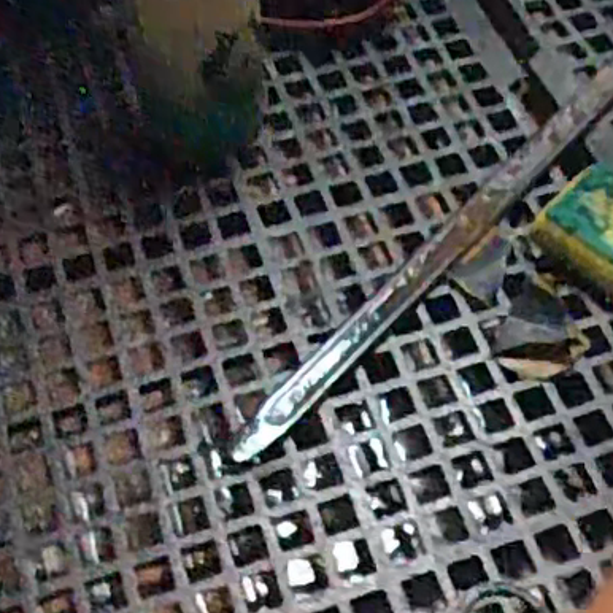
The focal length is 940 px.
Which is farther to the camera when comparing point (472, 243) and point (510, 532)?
point (472, 243)

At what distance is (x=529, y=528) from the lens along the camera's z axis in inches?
19.57

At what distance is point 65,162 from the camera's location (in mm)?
592

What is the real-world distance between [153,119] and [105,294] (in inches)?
4.56

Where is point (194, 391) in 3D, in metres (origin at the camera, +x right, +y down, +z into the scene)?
(-0.064, 0.048, 0.538)

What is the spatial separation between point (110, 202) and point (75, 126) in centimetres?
5.3

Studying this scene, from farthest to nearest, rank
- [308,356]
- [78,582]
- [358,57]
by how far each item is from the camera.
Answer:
[358,57], [308,356], [78,582]

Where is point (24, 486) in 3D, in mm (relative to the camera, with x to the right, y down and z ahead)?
(-154, 98, 520)

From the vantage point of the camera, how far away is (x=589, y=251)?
0.544 m

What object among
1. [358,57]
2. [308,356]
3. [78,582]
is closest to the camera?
[78,582]

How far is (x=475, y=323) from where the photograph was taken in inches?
21.96

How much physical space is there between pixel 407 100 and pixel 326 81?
5.9 centimetres

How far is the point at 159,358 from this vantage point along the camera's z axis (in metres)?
0.548

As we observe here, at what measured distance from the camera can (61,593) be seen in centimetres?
48.9

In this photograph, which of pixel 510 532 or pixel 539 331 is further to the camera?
pixel 539 331

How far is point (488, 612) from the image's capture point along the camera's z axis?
475 millimetres

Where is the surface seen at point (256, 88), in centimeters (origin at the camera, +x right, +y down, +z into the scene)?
(-3.4, -14.8, 63.0)

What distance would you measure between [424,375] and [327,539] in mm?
112

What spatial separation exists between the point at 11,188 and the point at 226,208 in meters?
0.135

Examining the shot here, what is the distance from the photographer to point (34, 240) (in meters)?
0.582

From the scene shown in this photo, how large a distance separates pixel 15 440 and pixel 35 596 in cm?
8.7

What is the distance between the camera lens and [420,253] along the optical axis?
582 mm

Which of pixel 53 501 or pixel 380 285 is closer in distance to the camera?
pixel 53 501
